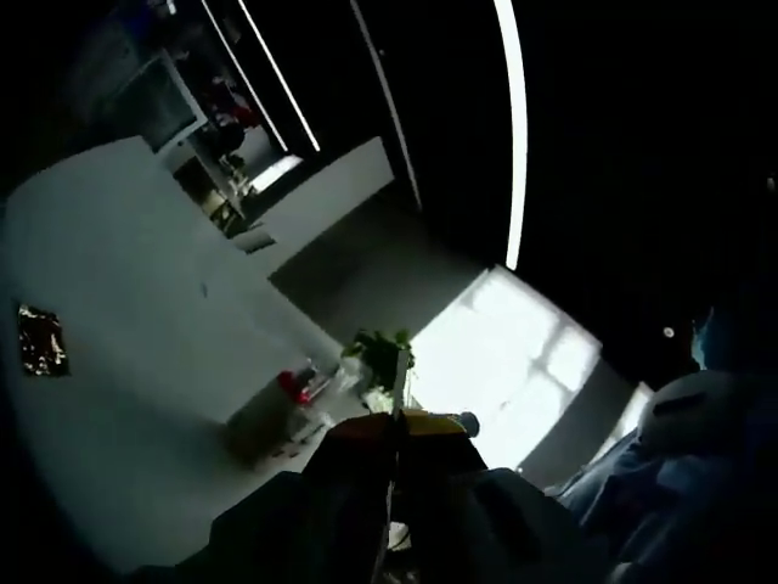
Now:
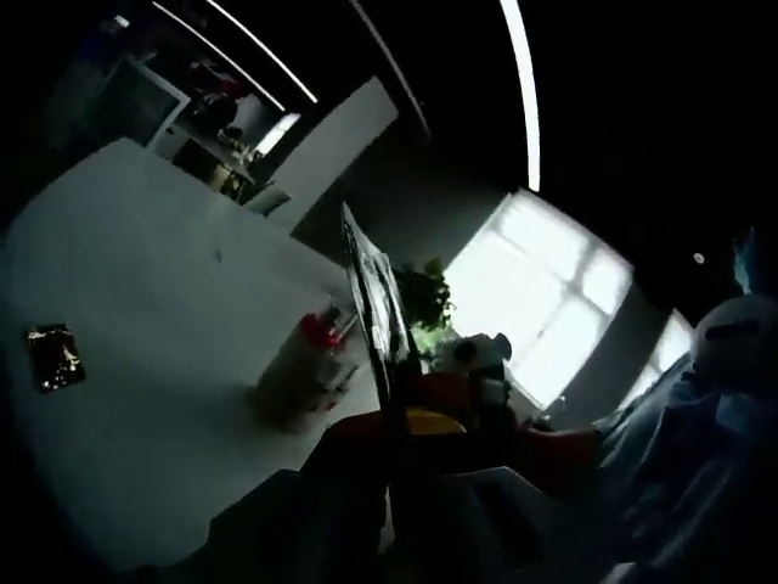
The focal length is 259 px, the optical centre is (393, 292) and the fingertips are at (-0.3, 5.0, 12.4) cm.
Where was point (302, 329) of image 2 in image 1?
[278, 383]
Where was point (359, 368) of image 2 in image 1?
[324, 425]
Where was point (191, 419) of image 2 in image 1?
[168, 442]
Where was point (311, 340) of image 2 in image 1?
[286, 394]
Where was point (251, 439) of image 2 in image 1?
[220, 471]
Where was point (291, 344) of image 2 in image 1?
[265, 395]
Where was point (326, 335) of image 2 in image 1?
[299, 392]
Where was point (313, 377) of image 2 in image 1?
[283, 427]
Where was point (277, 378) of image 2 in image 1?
[249, 422]
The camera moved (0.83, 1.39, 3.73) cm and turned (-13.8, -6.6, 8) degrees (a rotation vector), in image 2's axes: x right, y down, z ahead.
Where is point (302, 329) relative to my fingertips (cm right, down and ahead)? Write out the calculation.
Match in image 1: (278, 383)
Lens distortion: too large to triangulate
Depth by eye ≈ 25.3 cm
Right of the camera ≈ -9.5 cm
Down from the camera ≈ 3.8 cm
Offset = (right, down, depth) − fingertips = (-9.5, 3.8, 25.3) − (-0.3, 5.0, 12.4) = (-9.2, -1.2, 12.9) cm
Between the fingers? no
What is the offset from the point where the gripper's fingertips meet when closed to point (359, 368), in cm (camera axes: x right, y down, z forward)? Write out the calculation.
Match in image 1: (324, 425)
Lens distortion: too large to triangulate
Depth by eye ≈ 27.4 cm
Right of the camera ≈ -3.8 cm
Down from the camera ≈ 8.4 cm
Offset = (right, down, depth) − fingertips = (-3.8, 8.4, 27.4) − (-0.3, 5.0, 12.4) = (-3.5, 3.4, 15.0) cm
Between the fingers? no
